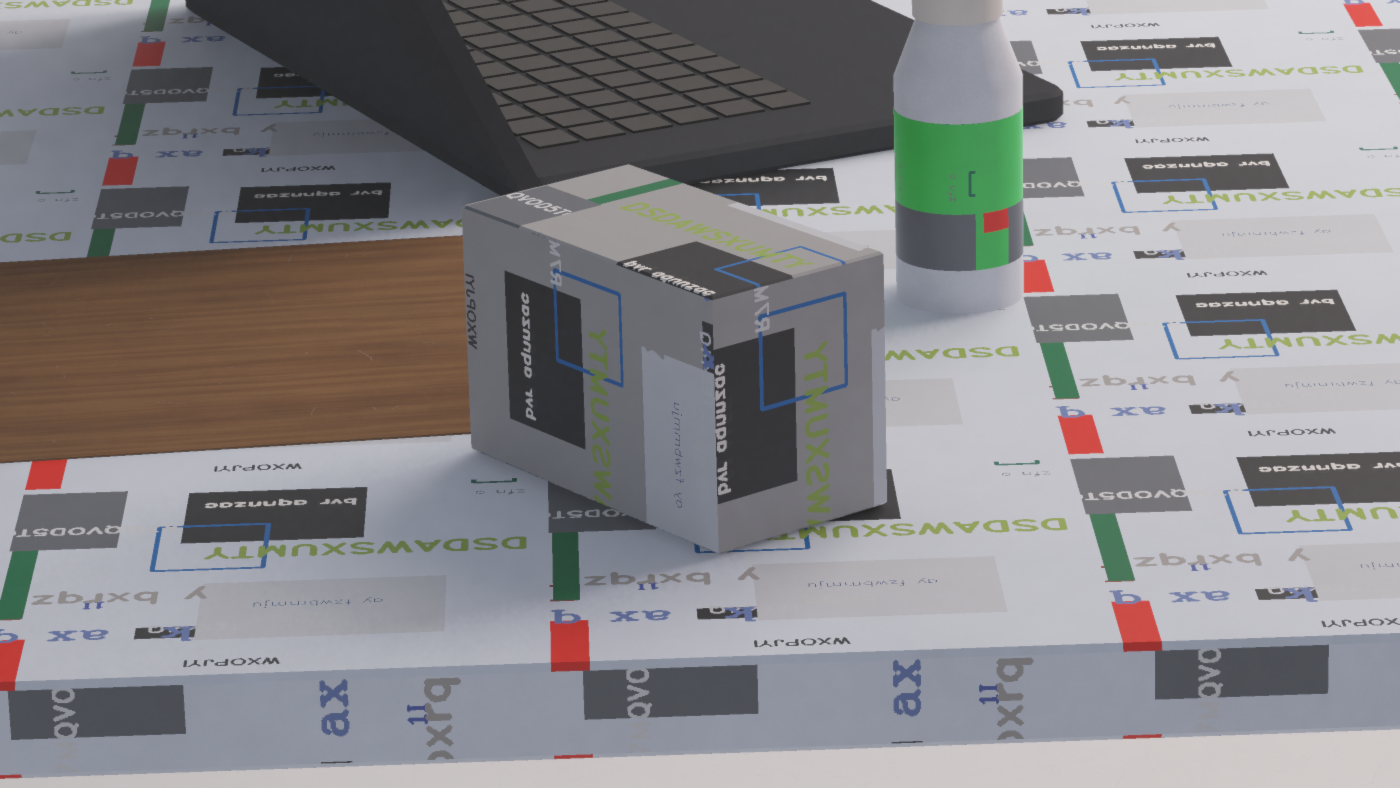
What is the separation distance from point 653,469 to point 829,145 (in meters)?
0.38

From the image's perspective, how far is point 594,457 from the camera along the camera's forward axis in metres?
1.60

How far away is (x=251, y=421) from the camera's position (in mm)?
1686

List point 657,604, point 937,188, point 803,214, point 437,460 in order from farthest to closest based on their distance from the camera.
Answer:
point 803,214 > point 937,188 > point 437,460 > point 657,604

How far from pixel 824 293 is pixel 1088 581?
4.55 inches

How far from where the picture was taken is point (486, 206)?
1.63 metres

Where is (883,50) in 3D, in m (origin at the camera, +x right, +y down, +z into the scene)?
(0.070, -0.131, 2.037)

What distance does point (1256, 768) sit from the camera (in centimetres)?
332.2

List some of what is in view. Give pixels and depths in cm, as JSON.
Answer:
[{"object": "box", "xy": [677, 355], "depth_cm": 155.7}]

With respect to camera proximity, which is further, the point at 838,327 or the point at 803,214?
the point at 803,214

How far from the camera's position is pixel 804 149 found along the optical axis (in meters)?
1.94

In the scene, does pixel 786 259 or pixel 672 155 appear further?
pixel 672 155

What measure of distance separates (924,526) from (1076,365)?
0.15 metres

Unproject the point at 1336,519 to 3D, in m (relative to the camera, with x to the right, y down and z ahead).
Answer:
(0.189, 0.037, 1.581)

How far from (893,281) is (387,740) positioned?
0.37m

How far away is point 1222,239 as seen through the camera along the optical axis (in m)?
1.84

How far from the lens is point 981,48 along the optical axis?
1748 mm

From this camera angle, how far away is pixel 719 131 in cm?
193.9
